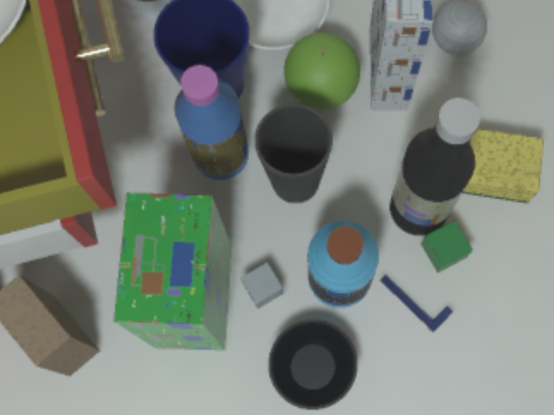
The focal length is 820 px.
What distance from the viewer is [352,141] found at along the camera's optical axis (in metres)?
0.833

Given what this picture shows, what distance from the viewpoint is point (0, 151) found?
0.652m

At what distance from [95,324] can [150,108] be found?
8.89 inches

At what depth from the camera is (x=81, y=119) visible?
585mm

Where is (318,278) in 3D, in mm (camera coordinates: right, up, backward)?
(36, -61, -700)

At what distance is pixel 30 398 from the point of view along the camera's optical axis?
0.773 m

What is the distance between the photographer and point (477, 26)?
809mm

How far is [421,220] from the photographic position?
749mm

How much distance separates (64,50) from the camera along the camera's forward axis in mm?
598

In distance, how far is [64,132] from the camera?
594 mm

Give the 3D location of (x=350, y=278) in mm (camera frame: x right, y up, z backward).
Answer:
(63, -60, -689)

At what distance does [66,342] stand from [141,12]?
36.2 cm

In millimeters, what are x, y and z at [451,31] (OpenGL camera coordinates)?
(176, 177, -811)

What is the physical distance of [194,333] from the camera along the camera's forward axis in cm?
66.7
